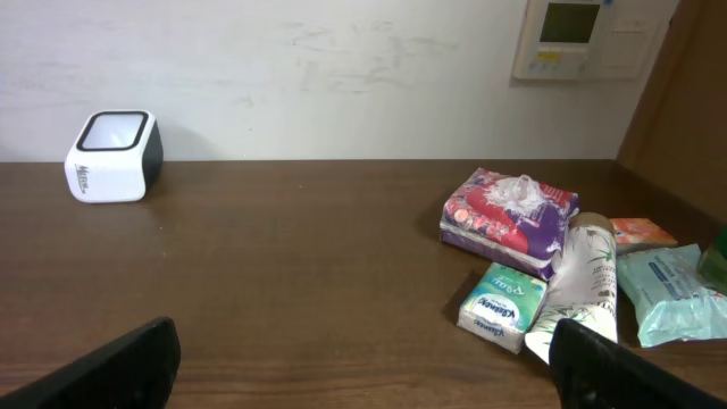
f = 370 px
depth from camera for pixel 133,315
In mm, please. 318 mm
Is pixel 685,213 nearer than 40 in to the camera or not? yes
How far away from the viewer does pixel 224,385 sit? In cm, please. 26.5 cm
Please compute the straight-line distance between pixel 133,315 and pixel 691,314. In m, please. 0.475 m
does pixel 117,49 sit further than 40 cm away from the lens yes
